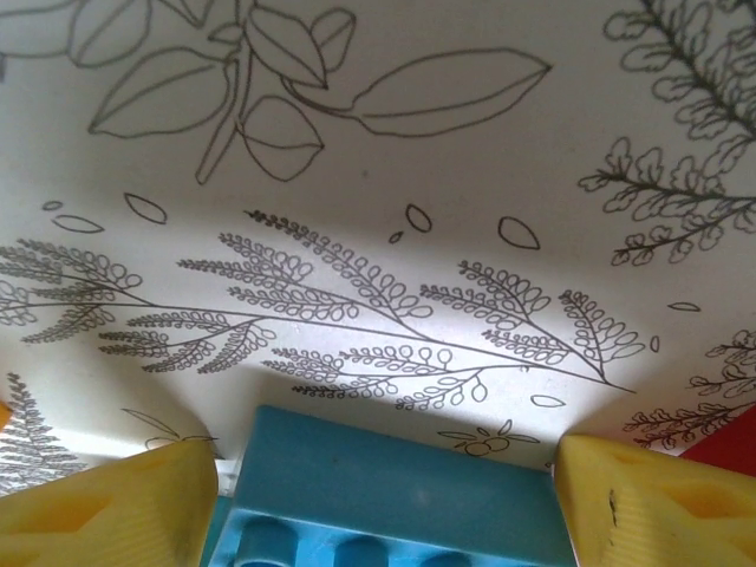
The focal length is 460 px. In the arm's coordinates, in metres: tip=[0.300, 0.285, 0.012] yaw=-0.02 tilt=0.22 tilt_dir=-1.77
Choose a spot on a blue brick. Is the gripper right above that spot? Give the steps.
Blue brick: at (390, 497)
Spot straight below the gripper: (387, 458)
Error right in the picture ≈ 0.001 m
Error up in the picture ≈ 0.007 m (measured parallel to the ground, though from here the point appears below the landing spot)
Picture right, in the arm's axes = (cos(yaw), sin(yaw)) = (cos(-0.02), sin(-0.02)) = (1.000, -0.020)
Picture up, in the arm's axes = (-sin(yaw), cos(yaw)) = (0.020, 1.000)
Move = error right * picture right + error up * picture up = 0.001 * (1.000, -0.020) + 0.007 * (0.020, 1.000) = (0.001, 0.007) m
New position = tip + move = (0.300, 0.285) + (0.001, 0.007) = (0.301, 0.292) m
Distance to move = sqrt(0.001^2 + 0.007^2) = 0.007 m
Lined up (within 0.02 m)? 0.007 < 0.02, so yes
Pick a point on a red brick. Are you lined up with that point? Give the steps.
Red brick: at (732, 441)
Spot straight below the gripper: (387, 458)
Error right in the picture ≈ 0.064 m
Error up in the picture ≈ 0.009 m
Picture right, in the arm's axes = (cos(yaw), sin(yaw)) = (cos(-0.02), sin(-0.02)) = (1.000, -0.020)
Picture up, in the arm's axes = (-sin(yaw), cos(yaw)) = (0.020, 1.000)
Move = error right * picture right + error up * picture up = 0.064 * (1.000, -0.020) + 0.009 * (0.020, 1.000) = (0.064, 0.008) m
New position = tip + move = (0.300, 0.285) + (0.064, 0.008) = (0.364, 0.293) m
Distance to move = sqrt(0.064^2 + 0.008^2) = 0.064 m
Lined up (within 0.02 m)? 0.064 >= 0.02, so no
